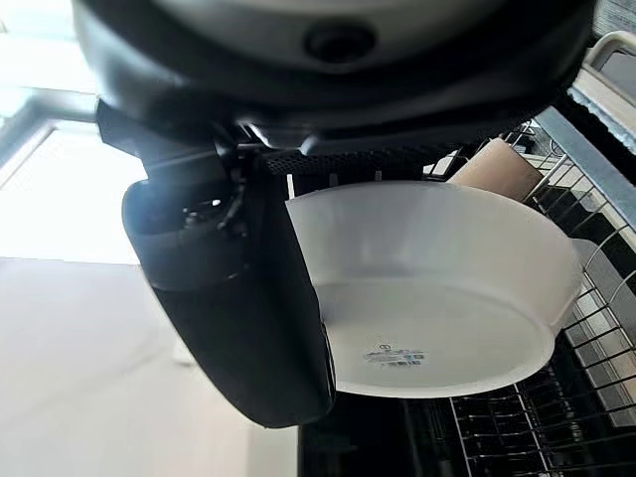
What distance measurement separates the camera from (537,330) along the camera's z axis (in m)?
0.122

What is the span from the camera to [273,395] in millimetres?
81

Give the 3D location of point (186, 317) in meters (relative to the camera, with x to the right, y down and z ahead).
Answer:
(-0.027, 0.014, 0.061)

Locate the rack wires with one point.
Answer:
(556, 407)

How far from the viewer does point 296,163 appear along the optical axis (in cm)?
8.2

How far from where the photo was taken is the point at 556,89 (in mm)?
48

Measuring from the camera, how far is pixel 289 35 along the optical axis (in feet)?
0.148

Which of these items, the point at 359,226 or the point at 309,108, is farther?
the point at 359,226

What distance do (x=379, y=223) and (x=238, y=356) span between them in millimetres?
62

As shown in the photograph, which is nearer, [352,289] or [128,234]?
[128,234]

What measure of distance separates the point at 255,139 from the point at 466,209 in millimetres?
77

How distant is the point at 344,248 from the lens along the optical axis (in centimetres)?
10.6

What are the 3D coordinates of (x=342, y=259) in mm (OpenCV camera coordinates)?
(9, 4, 105)

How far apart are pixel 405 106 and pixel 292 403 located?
80 millimetres

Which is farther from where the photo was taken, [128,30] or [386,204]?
[386,204]

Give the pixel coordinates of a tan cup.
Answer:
(493, 169)

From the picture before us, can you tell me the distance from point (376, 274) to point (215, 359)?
0.057 metres

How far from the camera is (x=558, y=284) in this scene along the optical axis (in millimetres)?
120

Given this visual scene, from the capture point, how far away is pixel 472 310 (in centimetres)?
11.4
